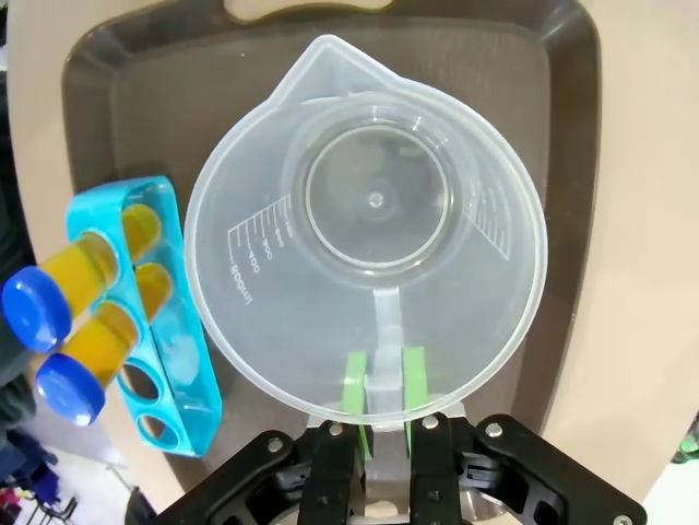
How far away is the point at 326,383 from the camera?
0.381 feet

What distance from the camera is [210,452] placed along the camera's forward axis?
30.3 cm

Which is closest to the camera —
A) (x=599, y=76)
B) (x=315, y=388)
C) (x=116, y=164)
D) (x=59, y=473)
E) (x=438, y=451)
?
(x=438, y=451)

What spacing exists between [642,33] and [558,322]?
0.188 meters

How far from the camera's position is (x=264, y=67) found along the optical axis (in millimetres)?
184

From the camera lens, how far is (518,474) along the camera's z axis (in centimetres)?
8.5

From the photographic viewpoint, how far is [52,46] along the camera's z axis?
17.8cm

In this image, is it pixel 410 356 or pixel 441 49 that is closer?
pixel 410 356

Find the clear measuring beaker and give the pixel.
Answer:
(366, 234)

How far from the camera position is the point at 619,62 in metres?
0.171

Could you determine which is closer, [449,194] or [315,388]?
[315,388]

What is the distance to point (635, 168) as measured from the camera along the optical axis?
0.195 meters

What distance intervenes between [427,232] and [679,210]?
18.9 cm

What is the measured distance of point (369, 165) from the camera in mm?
176

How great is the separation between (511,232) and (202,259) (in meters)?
0.089

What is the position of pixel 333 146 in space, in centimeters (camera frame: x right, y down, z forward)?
(-0.9, -5.8, 18.0)

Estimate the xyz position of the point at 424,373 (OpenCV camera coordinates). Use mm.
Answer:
(22, 32, 117)

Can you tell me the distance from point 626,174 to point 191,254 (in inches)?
9.37

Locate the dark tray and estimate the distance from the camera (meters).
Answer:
(552, 98), 0.181 meters
